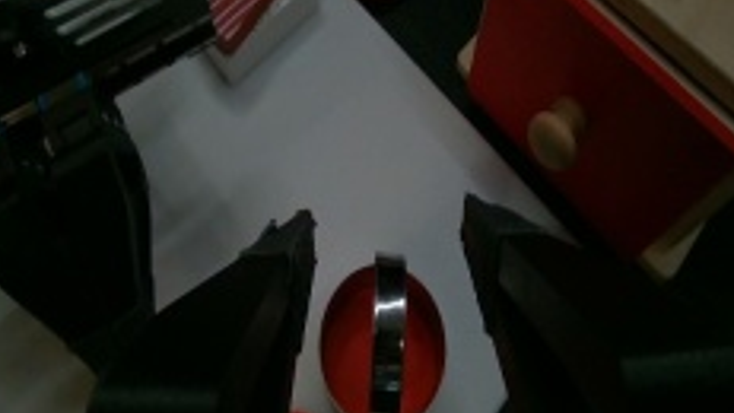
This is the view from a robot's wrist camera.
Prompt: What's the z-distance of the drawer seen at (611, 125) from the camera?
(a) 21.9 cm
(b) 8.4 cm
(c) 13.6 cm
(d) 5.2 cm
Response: (a)

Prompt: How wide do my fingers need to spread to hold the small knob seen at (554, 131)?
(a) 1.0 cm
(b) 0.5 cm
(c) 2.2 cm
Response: (c)

